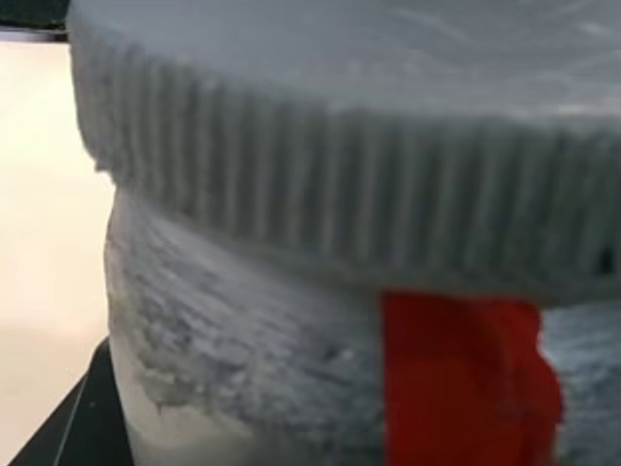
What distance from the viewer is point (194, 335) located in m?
0.06

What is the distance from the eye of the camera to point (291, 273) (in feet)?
0.18

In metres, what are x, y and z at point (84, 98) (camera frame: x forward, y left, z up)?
(0.059, 0.017, 0.010)

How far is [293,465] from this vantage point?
54mm

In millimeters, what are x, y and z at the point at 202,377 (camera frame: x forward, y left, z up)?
(55, 8, -10)

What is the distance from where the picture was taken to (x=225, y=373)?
2.15 inches

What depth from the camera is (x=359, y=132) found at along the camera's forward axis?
5.2 centimetres

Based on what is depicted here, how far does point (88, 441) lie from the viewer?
0.212 ft

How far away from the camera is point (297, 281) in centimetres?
5.5

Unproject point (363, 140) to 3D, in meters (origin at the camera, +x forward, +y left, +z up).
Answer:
(0.052, -0.003, 0.006)

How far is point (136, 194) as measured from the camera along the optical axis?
57 millimetres

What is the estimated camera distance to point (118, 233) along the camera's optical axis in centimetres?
6.0
